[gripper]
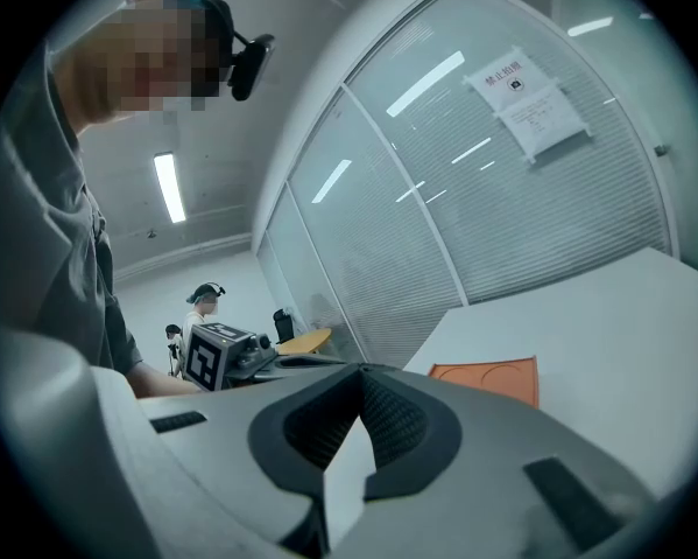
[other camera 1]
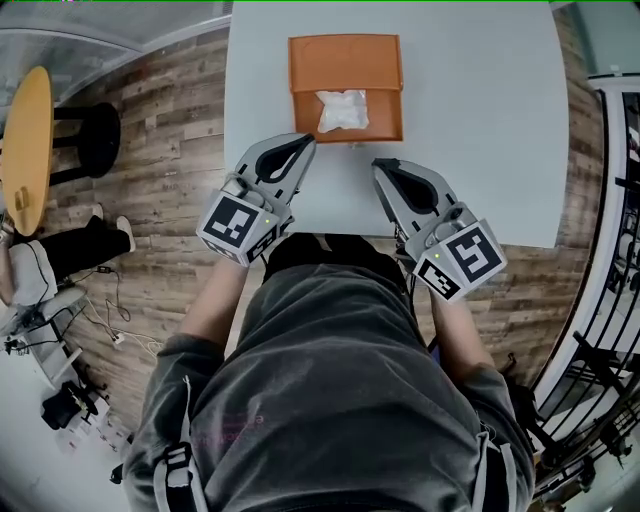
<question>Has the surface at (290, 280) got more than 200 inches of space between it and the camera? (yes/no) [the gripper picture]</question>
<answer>No</answer>
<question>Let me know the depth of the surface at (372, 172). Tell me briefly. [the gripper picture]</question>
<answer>Along the camera's viewing axis, the surface at (372, 172) is 38.7 inches out.</answer>
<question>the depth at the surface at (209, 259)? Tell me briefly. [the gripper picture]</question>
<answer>In camera coordinates, the surface at (209, 259) has a depth of 122.3 inches.</answer>
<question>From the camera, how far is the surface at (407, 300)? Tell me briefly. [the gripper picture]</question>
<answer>The range from the camera to the surface at (407, 300) is 43.8 inches.</answer>
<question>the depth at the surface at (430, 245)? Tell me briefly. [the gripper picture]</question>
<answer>The depth of the surface at (430, 245) is 34.6 inches.</answer>
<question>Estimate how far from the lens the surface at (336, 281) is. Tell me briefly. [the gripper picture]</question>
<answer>Measured from the camera, the surface at (336, 281) is 63.7 inches away.</answer>
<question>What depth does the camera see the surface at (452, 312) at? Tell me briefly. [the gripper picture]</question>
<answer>The range from the camera to the surface at (452, 312) is 32.4 inches.</answer>
